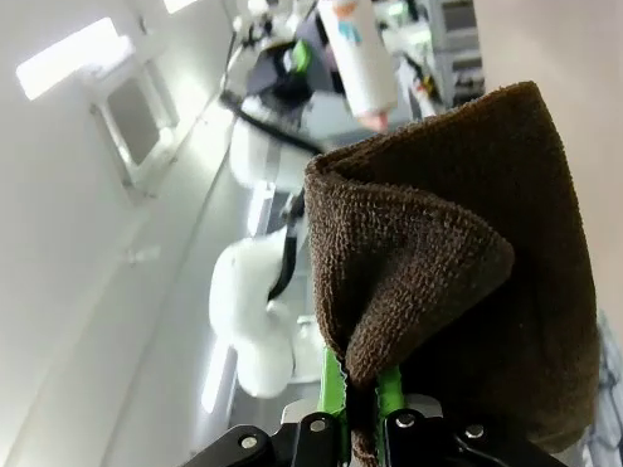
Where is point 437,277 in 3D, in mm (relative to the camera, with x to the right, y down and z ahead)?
(32, 11, 112)

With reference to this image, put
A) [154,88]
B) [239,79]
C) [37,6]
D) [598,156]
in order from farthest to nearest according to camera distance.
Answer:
[154,88] → [37,6] → [239,79] → [598,156]

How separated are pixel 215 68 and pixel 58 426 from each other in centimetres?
350.3

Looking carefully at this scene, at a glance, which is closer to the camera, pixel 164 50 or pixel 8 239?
pixel 8 239

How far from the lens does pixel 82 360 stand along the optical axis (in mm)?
1871

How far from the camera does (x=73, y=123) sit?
208.9 centimetres

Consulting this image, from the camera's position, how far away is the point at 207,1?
167.59 inches

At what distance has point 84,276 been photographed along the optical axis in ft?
6.603

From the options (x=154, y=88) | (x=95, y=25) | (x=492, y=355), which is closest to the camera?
(x=492, y=355)

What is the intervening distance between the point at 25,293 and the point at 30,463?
710 millimetres

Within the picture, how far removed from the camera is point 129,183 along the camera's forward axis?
8.201ft

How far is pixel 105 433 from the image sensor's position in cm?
189.3

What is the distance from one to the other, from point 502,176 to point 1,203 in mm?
1949

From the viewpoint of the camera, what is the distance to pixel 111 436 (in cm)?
191.7

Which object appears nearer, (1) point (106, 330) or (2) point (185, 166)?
(1) point (106, 330)

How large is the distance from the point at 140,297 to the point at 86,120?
1.029 meters

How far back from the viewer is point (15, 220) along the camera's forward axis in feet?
5.348

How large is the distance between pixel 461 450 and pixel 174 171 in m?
3.182

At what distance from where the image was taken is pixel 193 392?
2686 millimetres

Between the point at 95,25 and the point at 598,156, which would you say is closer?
the point at 598,156

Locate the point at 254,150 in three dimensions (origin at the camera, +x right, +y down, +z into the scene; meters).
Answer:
(-0.074, -0.111, 0.601)

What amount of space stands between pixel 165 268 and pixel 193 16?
252.1 centimetres

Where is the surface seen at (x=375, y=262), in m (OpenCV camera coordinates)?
(0.017, 0.007, 0.119)
